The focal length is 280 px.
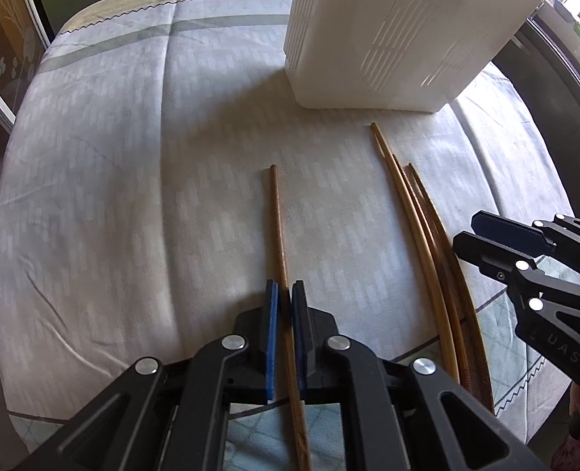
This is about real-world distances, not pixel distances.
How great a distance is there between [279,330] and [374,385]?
0.224 ft

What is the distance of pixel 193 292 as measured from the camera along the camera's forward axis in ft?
0.406

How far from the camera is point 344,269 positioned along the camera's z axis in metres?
0.141

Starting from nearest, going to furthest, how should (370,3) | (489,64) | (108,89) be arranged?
(370,3) → (108,89) → (489,64)

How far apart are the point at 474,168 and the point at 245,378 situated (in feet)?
0.729

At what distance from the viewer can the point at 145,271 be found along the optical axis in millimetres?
122

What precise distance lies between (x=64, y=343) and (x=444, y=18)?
0.264 m

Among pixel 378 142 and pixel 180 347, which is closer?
pixel 180 347

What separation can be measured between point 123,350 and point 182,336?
0.108 ft

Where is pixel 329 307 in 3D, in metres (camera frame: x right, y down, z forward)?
(0.020, 0.036, 0.134)

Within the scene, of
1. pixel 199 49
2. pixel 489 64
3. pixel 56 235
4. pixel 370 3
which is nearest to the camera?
pixel 370 3

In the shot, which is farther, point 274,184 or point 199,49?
point 199,49

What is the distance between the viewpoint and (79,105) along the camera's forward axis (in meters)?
0.138

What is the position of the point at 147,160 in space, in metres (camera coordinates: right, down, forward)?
(-0.081, -0.042, 0.137)

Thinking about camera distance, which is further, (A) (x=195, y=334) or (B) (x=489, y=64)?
(B) (x=489, y=64)

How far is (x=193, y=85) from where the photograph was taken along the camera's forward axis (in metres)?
0.158

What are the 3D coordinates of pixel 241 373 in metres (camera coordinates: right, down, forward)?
(-0.014, 0.041, 0.073)

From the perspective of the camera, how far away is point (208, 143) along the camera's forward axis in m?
0.147

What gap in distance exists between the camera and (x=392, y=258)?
0.484 feet

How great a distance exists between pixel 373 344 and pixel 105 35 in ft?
1.078

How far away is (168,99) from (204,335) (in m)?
0.145

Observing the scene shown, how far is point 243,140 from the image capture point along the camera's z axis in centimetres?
15.1

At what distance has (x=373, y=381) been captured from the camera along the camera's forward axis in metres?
0.064
